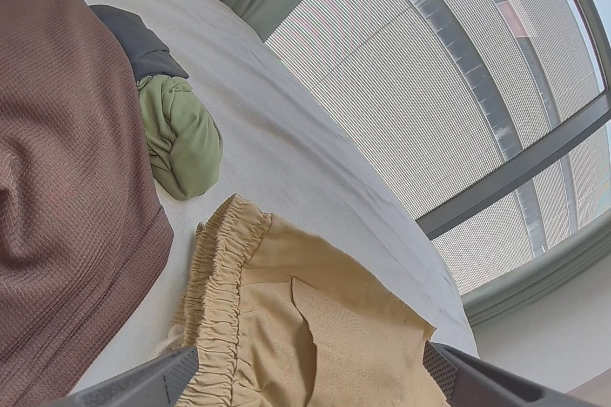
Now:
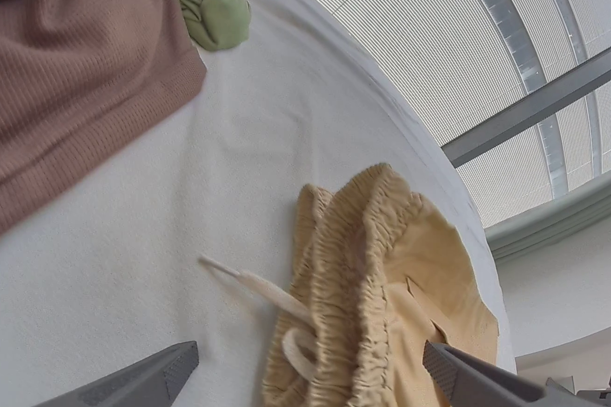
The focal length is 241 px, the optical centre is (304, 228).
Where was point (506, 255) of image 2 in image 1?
[488, 318]
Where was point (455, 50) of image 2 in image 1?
[431, 127]
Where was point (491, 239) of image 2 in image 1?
[470, 303]
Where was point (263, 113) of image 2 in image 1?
hidden
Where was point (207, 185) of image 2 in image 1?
hidden
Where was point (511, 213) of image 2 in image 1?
[490, 276]
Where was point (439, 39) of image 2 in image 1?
[416, 118]
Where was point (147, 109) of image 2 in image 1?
[118, 306]
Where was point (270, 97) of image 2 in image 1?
hidden
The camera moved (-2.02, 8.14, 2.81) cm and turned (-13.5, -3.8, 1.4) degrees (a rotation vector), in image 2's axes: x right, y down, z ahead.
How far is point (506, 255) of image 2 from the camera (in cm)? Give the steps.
Match in image 1: (488, 318)
Lens distortion: too large to triangulate
Depth by eye ~ 152.3 cm
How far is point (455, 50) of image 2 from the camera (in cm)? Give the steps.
Match in image 1: (431, 127)
Lens distortion: too large to triangulate
Depth by eye ~ 88.0 cm
